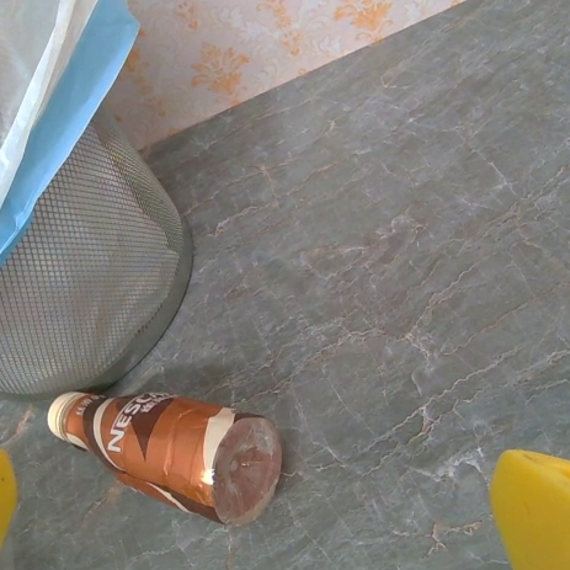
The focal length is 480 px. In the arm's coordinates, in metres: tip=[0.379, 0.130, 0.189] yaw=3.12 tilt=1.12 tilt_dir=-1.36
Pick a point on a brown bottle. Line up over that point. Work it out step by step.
Brown bottle: at (166, 452)
Going straight down, the gripper lands at: (413, 561)
Offset right in the image ≈ -0.096 m
Offset up in the image ≈ 0.044 m
Image right, in the arm's axes = (cos(yaw), sin(yaw)) = (cos(3.12), sin(3.12)) = (-1.000, 0.022)
Image up, in the arm's axes = (-sin(yaw), cos(yaw)) = (-0.022, -1.000)
Move = offset right × image right + offset up × image up = -0.096 × (-1.000, 0.022) + 0.044 × (-0.022, -1.000) = (0.095, -0.046) m
New position = tip + move = (0.379, 0.130) + (0.095, -0.046) = (0.474, 0.084) m
Length of the move = √(0.095² + (-0.046)²) = 0.106 m
Lined up already (within 0.02 m)? 0.106 ≥ 0.02, so no
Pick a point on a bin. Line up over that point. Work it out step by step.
Bin: at (62, 308)
Going straight down, the gripper lands at: (413, 561)
Offset right in the image ≈ -0.164 m
Offset up in the image ≈ 0.130 m
Image right, in the arm's axes = (cos(yaw), sin(yaw)) = (cos(3.12), sin(3.12)) = (-1.000, 0.022)
Image up, in the arm's axes = (-sin(yaw), cos(yaw)) = (-0.022, -1.000)
Move = offset right × image right + offset up × image up = -0.164 × (-1.000, 0.022) + 0.130 × (-0.022, -1.000) = (0.161, -0.134) m
New position = tip + move = (0.379, 0.130) + (0.161, -0.134) = (0.540, -0.004) m
Length of the move = √(0.161² + (-0.134)²) = 0.209 m
Lined up already (within 0.02 m)? 0.209 ≥ 0.02, so no
